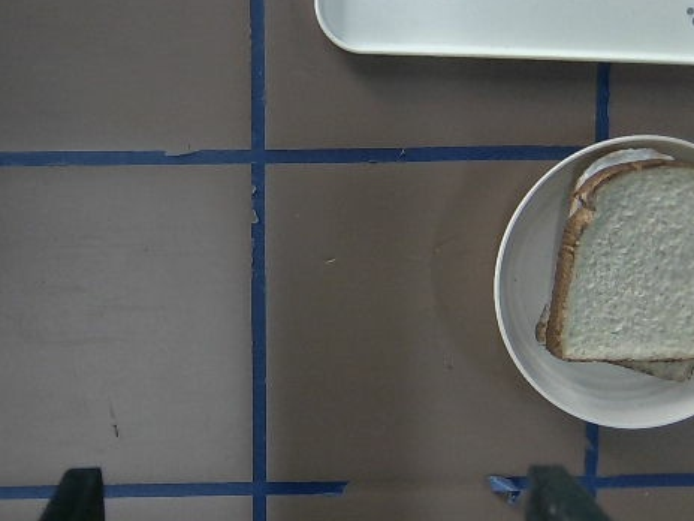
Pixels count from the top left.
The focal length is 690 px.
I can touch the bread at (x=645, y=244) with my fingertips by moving 9.2 inches to the right, 0.8 inches up and 11.4 inches forward.
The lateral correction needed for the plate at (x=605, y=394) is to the right.
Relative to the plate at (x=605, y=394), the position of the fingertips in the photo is lower.
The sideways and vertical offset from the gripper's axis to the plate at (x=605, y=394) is 9.1 inches to the right and 3.5 inches down.
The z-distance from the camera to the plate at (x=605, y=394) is 19.1 inches.
